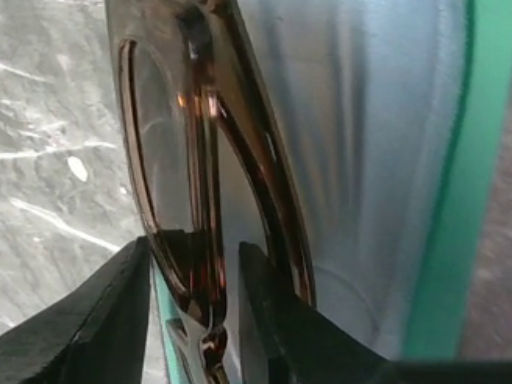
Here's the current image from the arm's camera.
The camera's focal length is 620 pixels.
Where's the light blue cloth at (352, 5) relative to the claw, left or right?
Right for the light blue cloth at (352, 5).
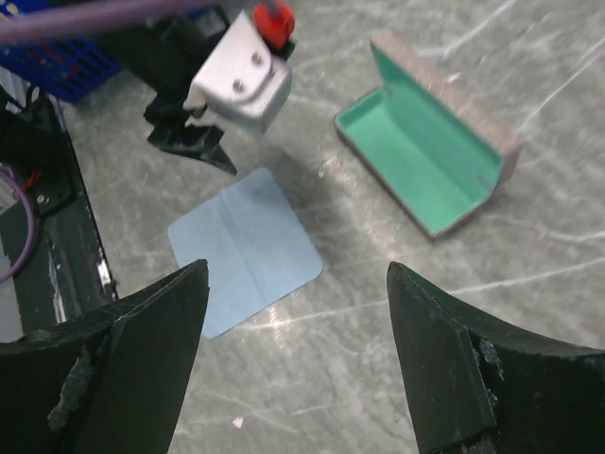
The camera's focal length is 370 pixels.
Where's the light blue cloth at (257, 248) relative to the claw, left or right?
Left for the light blue cloth at (257, 248).
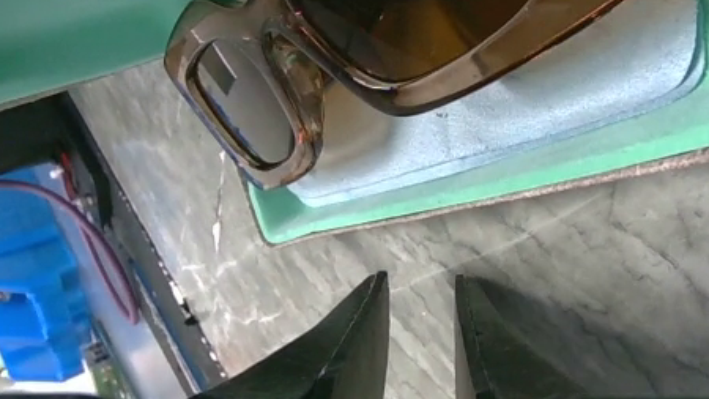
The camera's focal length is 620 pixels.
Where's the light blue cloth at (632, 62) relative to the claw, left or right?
Right for the light blue cloth at (632, 62).
